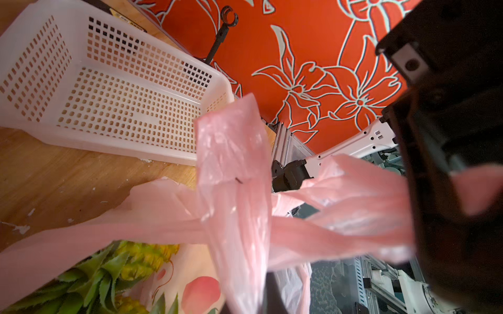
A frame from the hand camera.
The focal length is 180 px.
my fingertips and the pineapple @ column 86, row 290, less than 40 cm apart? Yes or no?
yes
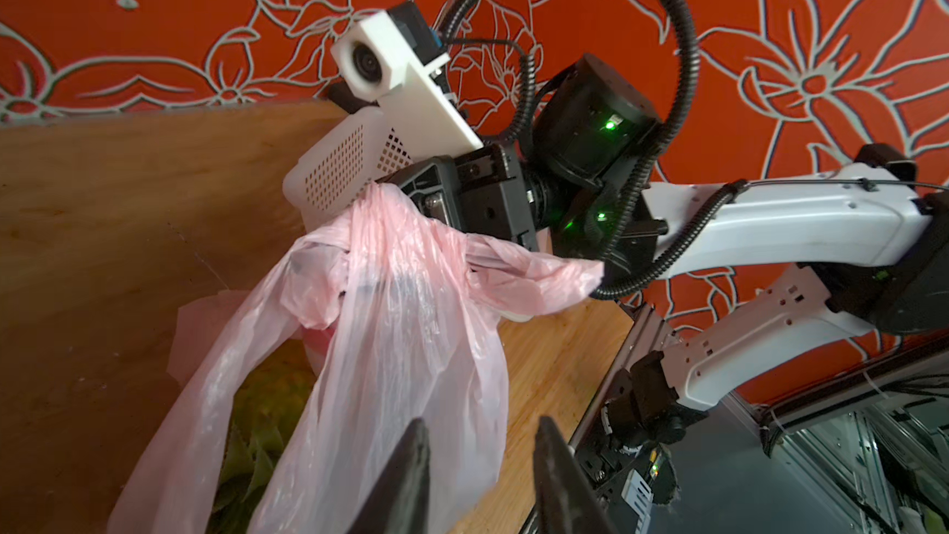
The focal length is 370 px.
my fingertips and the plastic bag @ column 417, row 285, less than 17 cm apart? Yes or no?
yes
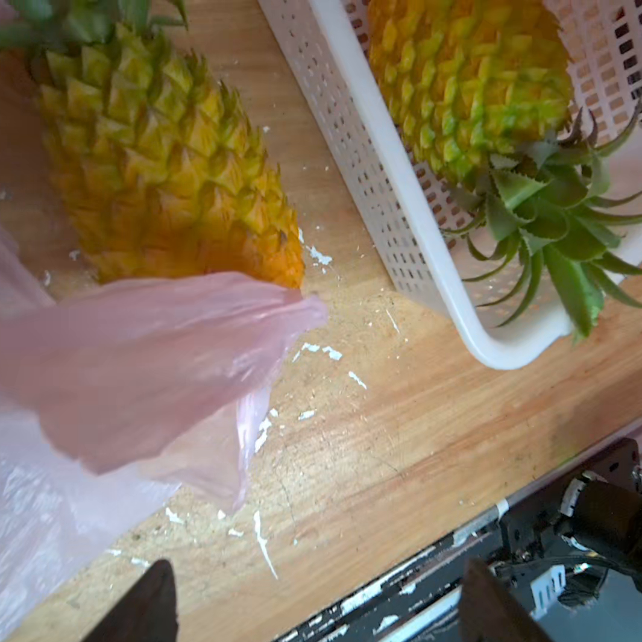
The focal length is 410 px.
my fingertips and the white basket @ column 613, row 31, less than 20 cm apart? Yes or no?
no
